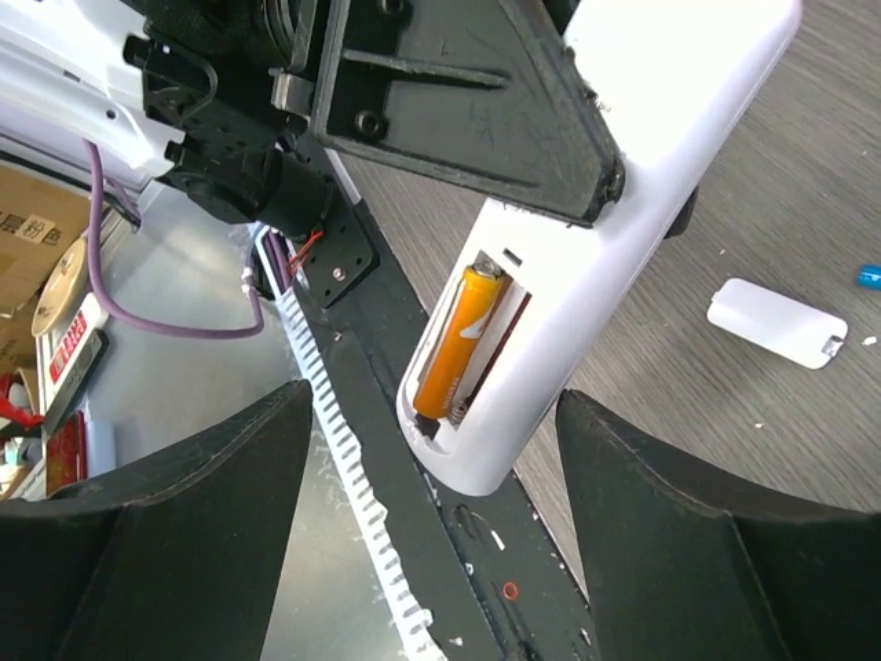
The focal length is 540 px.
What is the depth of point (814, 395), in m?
0.255
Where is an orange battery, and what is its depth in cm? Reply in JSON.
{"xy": [482, 282], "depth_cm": 13.2}
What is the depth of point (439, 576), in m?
0.346
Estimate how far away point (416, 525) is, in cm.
36.4
